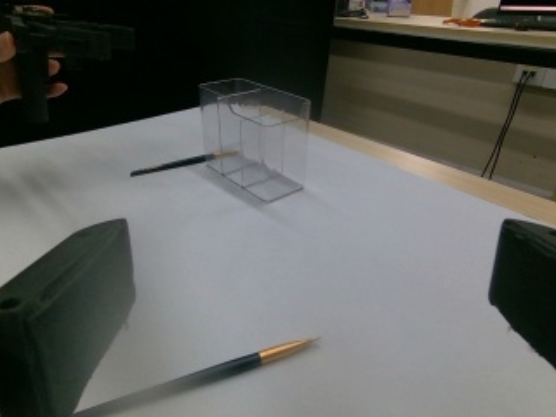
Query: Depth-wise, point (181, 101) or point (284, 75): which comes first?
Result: Point (181, 101)
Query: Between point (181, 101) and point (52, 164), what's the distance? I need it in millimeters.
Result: Approximately 559 millimetres
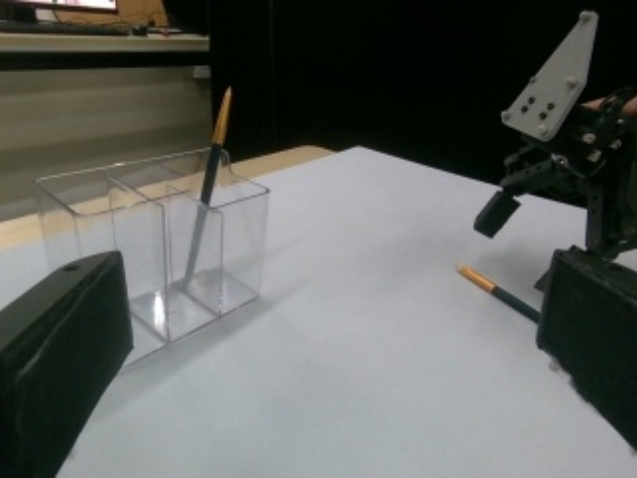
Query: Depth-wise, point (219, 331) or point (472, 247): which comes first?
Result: Point (219, 331)
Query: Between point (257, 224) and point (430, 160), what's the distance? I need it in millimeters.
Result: Approximately 1183 millimetres
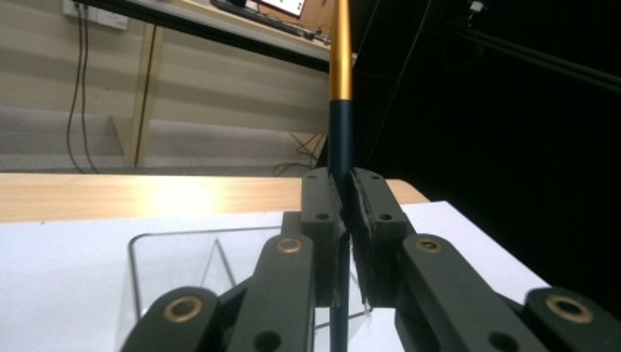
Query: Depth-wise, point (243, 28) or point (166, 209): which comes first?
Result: Point (166, 209)
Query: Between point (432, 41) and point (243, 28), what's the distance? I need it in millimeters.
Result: Approximately 815 millimetres
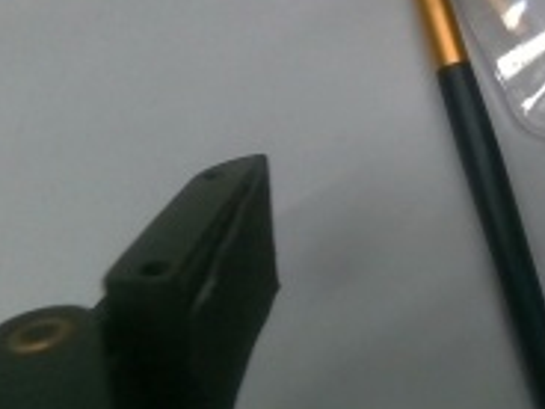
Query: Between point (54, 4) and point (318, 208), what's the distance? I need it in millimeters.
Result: Approximately 70 millimetres
